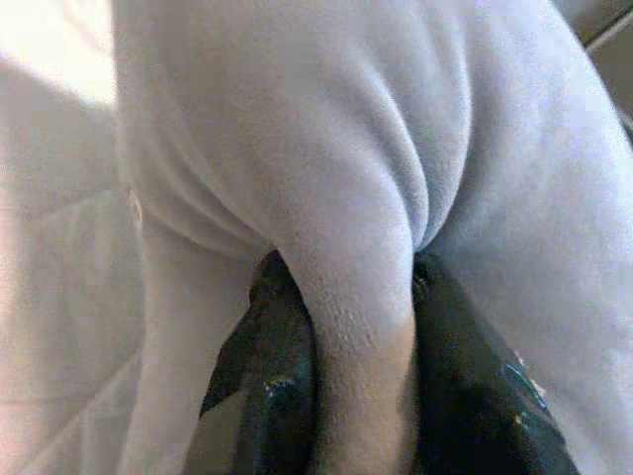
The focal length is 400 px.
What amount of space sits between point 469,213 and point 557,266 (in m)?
0.03

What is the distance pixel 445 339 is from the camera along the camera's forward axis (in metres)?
0.07

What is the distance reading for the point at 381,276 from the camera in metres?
0.07

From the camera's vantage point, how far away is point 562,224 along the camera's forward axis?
0.311 ft

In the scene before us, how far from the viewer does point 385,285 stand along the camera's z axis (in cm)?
6.6

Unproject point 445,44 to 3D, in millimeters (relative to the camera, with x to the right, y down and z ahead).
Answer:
(24, -37, 79)

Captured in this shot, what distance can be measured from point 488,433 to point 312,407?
0.03 m

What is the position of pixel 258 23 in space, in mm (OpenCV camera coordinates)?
(-10, -34, 65)

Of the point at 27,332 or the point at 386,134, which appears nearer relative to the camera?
the point at 386,134

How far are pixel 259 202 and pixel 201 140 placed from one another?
0.02m

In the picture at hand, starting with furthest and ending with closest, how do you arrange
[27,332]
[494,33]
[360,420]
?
1. [27,332]
2. [494,33]
3. [360,420]

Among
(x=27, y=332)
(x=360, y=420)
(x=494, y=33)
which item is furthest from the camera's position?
(x=27, y=332)

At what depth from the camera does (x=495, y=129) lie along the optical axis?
0.09 metres

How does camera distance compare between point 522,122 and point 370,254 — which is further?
point 522,122

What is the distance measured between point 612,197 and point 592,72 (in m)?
0.03

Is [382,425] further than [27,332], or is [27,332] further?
[27,332]

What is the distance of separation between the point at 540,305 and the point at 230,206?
0.07 m

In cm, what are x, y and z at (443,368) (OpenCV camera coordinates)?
(1.9, 2.1, 6.3)

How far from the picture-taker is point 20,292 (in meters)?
0.20

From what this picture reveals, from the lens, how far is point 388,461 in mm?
63

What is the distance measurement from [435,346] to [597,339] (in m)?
0.06

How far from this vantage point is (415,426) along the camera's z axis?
6.6 centimetres

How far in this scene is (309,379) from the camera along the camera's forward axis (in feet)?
0.20
